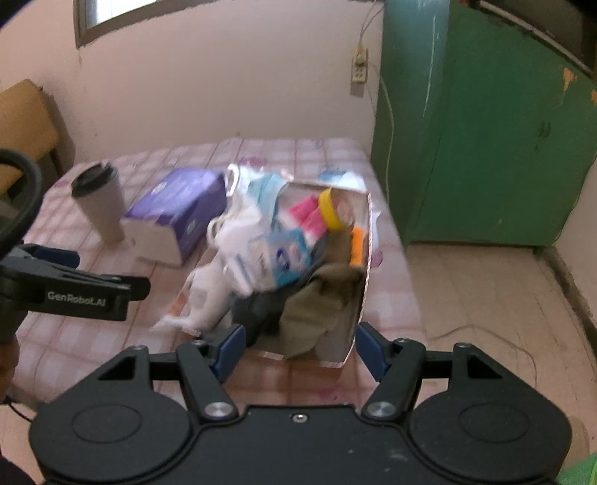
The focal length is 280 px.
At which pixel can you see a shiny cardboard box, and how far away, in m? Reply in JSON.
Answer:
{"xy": [363, 284], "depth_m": 0.303}

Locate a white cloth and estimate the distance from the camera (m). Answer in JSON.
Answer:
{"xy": [205, 294], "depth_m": 0.282}

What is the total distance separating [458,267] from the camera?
0.950 meters

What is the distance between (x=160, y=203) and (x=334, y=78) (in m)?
1.062

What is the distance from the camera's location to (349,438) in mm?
48

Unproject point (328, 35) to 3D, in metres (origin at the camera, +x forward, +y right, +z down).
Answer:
(0.883, 0.122, -0.960)

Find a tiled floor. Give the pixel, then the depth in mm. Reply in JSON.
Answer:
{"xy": [484, 297], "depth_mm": 847}

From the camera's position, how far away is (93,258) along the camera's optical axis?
38.0 cm

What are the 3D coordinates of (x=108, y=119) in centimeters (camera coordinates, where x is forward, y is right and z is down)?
(104.2, -99.0, -74.2)

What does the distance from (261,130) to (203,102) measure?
30.8cm

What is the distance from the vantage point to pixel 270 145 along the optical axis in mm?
634

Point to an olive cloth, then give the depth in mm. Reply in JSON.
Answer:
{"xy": [317, 309], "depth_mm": 265}

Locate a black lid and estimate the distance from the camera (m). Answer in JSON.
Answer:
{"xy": [94, 179], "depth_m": 0.317}

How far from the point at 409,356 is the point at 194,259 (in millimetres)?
346

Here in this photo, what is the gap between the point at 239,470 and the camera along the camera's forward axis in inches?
1.54

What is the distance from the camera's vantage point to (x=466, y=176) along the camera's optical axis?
70.9 centimetres

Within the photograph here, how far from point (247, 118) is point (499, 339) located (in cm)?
136.0

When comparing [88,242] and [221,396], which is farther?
[88,242]

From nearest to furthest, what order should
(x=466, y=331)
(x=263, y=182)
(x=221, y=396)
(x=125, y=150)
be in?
(x=221, y=396)
(x=263, y=182)
(x=466, y=331)
(x=125, y=150)

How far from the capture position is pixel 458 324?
784 millimetres

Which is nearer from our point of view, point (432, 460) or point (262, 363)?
point (432, 460)

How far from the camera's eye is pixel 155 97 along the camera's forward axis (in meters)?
1.021

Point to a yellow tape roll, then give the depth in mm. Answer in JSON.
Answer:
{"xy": [329, 209], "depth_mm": 332}
